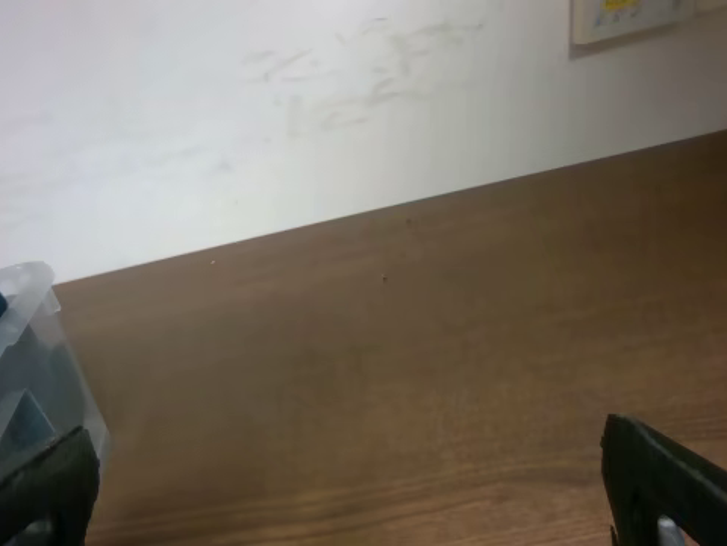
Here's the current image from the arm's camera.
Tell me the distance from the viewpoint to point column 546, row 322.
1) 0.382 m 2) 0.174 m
1)
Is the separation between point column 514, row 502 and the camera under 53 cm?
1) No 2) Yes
2)
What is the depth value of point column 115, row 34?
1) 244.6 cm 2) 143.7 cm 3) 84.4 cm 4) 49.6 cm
4)
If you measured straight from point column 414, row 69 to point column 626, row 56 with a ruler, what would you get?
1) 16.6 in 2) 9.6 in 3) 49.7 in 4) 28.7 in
2)
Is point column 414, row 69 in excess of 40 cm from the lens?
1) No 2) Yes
2)
